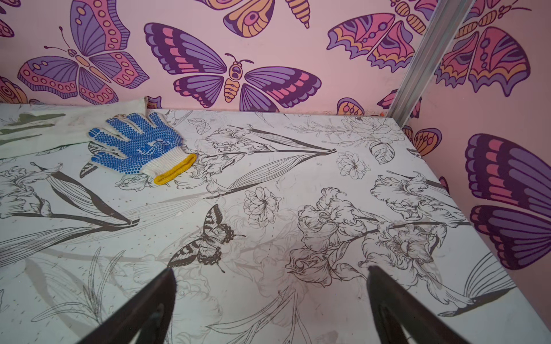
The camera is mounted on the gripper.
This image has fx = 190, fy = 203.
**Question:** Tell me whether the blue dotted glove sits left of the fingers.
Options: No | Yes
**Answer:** Yes

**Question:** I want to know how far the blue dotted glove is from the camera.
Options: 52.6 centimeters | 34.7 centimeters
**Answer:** 34.7 centimeters

